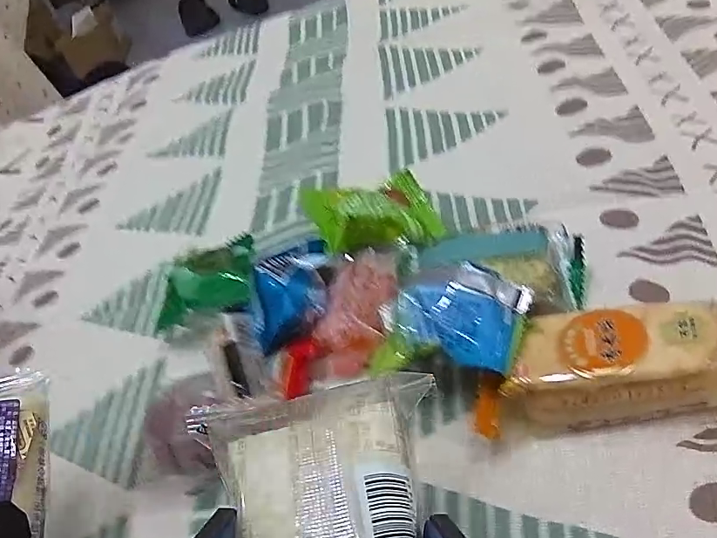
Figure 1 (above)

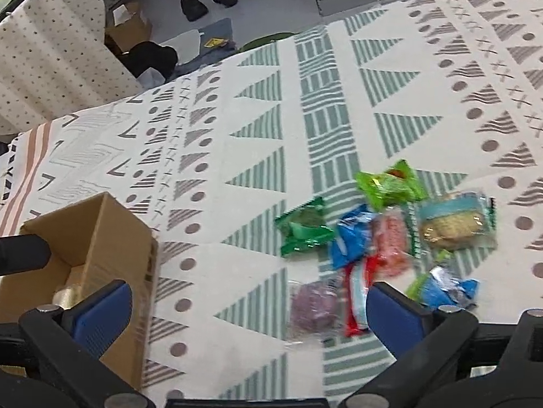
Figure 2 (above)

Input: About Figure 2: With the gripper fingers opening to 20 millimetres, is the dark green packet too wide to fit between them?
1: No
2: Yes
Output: 2
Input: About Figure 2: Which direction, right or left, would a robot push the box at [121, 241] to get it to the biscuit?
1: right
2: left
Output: 1
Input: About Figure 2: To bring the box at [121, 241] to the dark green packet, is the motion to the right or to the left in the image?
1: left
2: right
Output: 2
